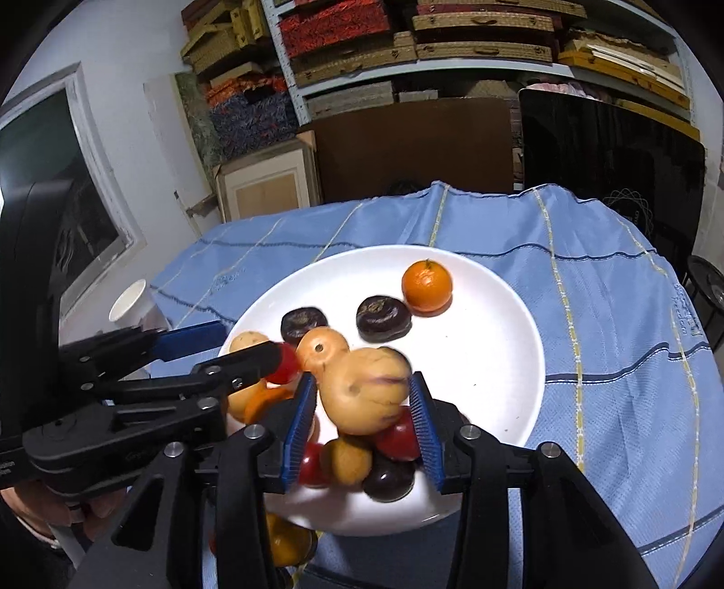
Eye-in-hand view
Please report the distance between the lens and the surface at (248, 119). A rough figure will do. Spell it out.
One hundred thirteen centimetres.
what's the gap in depth from the surface at (466, 464) to the surface at (421, 359)
A rough figure will do. Spell it out.
Fifteen centimetres.
What's the distance from my viewpoint to the surface at (259, 105)? A rough figure will do. Spell it out.
One hundred six centimetres.
For this image, is the surface at (138, 298) less than 10 centimetres away from the camera? Write 1 for yes and 0 for no.
0
camera to the surface at (381, 213) distance pls
A rough figure will do. Spell it out.
Forty-two centimetres.
Could you check if the surface at (419, 424) is closer to the camera than 5 centimetres? Write 1 for yes and 0 for no.
0
Compute the norm of the vector from the surface at (259, 105) to the surface at (381, 213). A rough figure will do. Spell it out.
One hundred twenty-three centimetres.
